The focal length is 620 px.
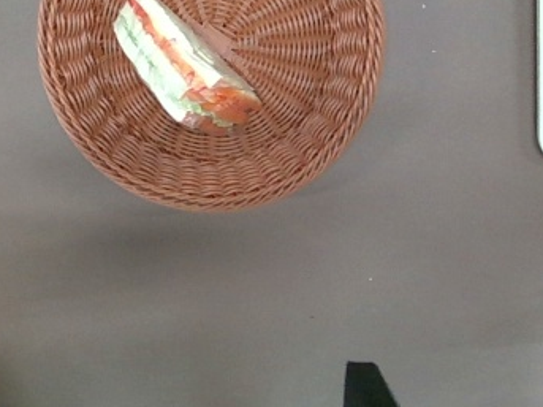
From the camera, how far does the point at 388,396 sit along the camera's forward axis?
0.134 meters

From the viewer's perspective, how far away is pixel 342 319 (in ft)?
2.188

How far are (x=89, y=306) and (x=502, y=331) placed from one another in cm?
44.1

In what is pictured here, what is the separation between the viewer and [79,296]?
638 mm

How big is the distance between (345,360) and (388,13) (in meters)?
0.364

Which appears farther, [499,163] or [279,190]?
[499,163]

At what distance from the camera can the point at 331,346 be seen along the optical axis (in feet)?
2.220

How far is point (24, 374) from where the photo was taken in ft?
2.180

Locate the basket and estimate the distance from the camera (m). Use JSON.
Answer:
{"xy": [320, 119], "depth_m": 0.561}

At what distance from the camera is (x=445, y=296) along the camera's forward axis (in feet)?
2.185

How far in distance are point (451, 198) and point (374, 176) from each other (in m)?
0.082

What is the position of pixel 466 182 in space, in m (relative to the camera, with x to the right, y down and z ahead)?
(0.191, -0.021, 0.626)

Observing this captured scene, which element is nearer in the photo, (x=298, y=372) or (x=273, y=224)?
(x=273, y=224)

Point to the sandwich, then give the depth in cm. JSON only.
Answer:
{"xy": [182, 60], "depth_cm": 46.2}

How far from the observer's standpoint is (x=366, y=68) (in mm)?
524

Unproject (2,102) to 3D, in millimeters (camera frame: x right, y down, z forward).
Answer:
(-259, -98, 566)

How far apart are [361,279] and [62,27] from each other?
38.4 centimetres

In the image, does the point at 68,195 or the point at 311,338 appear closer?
the point at 68,195

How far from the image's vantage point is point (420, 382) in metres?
0.698
